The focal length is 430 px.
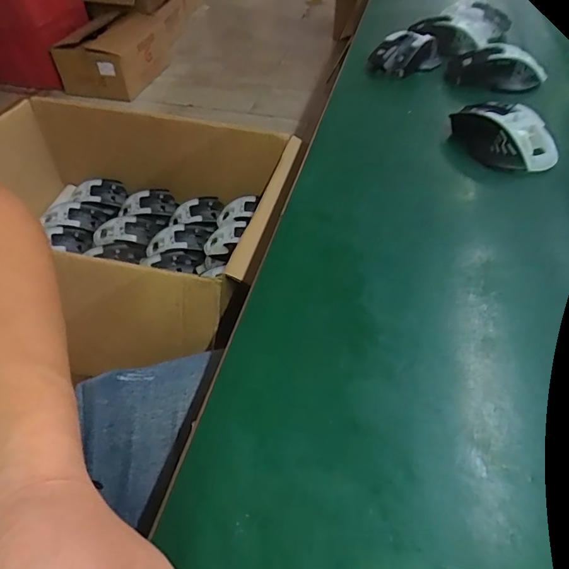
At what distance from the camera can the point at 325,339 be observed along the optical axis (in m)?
0.30

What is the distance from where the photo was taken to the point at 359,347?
0.29 m

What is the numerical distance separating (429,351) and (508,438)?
2.66 inches

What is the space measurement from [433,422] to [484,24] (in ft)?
1.92

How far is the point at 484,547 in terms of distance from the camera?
211mm

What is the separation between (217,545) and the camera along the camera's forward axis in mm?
218

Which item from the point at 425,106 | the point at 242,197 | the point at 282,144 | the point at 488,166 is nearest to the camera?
the point at 488,166

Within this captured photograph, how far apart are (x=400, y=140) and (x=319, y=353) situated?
0.27m

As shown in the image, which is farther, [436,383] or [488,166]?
[488,166]

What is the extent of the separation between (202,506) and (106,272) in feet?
1.17

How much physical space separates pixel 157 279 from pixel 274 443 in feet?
1.00

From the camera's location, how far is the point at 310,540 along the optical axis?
0.712 feet

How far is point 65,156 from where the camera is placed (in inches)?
34.53

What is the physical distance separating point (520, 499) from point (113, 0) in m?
2.60

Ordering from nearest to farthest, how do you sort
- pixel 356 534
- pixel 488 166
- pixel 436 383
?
pixel 356 534, pixel 436 383, pixel 488 166

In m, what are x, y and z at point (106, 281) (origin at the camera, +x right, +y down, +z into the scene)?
(-0.214, -0.004, 0.518)

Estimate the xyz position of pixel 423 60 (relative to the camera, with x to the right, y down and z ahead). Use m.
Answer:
(0.178, -0.287, 0.553)

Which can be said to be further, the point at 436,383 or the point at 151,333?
the point at 151,333

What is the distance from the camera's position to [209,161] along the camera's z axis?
2.650ft

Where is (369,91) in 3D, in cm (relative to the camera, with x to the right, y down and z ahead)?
(10.1, -23.1, 51.6)

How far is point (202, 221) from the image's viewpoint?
80.0 centimetres

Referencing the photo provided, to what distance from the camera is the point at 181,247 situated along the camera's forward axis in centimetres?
75.8
